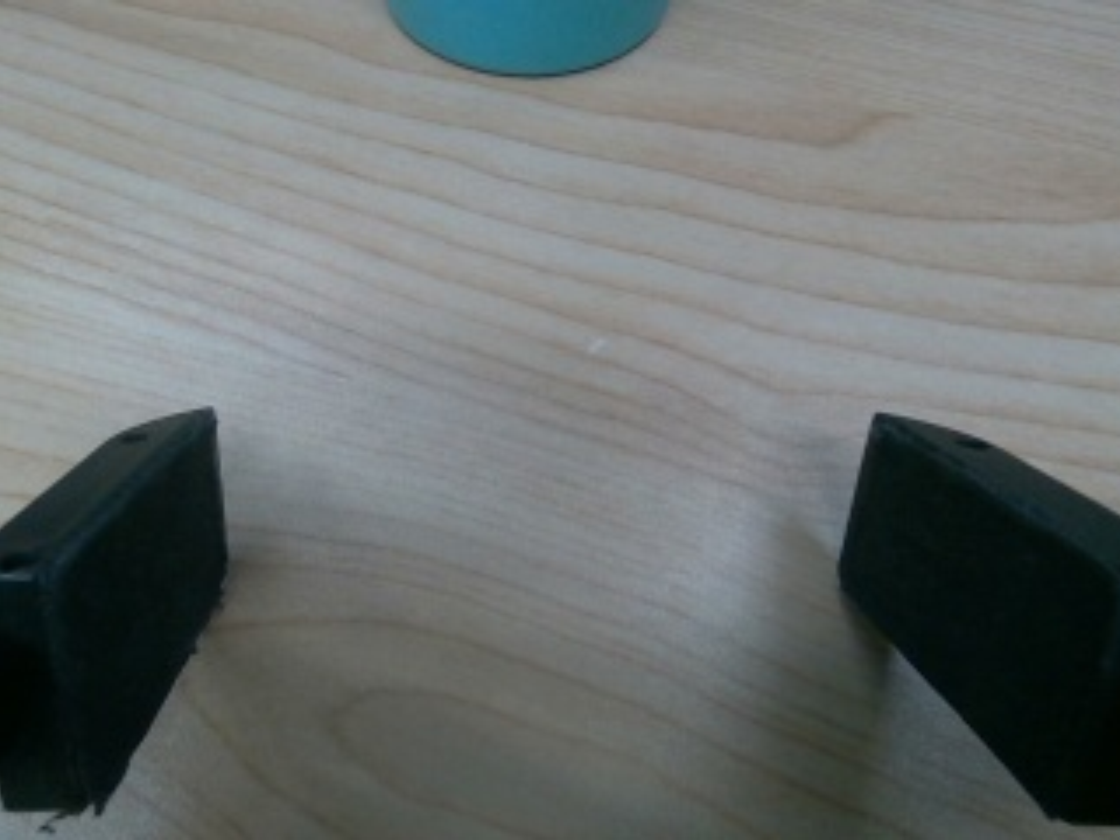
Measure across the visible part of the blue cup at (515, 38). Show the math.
True span ≈ 4.4 cm
Edges: (411, 38), (645, 38)
Span in pixels = 645 - 411 = 234 px
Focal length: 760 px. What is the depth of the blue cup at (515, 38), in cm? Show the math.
Depth = focal length * true span / span in pixels = 760 * 4.4 / 234 = 14.3 cm
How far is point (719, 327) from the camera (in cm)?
11.6
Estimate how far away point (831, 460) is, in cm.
10.6
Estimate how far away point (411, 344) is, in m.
0.115
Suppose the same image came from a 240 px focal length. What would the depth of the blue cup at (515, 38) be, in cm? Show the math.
Depth = focal length * true span / span in pixels = 240 * 4.4 / 234 = 4.5 cm
